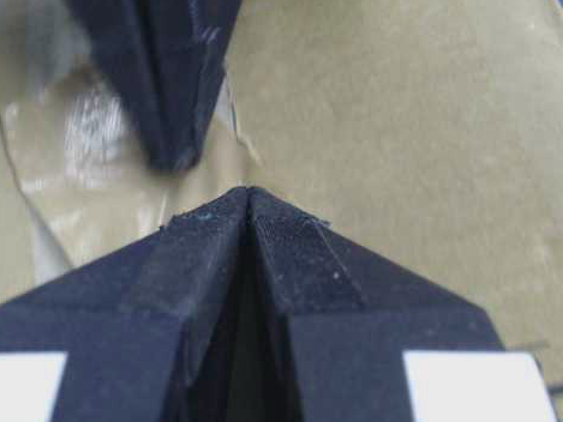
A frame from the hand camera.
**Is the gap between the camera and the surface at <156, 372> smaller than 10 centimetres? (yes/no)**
Yes.

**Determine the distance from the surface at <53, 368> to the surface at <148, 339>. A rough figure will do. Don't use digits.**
One centimetre.

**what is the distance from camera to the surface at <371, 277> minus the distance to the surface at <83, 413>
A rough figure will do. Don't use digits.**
Three centimetres.

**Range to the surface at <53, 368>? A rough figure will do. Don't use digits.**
Seven centimetres.

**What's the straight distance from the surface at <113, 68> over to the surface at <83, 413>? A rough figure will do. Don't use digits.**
Nine centimetres.

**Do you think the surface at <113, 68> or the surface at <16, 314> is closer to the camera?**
The surface at <16, 314>.

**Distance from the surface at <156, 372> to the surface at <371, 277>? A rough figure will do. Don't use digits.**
Three centimetres.

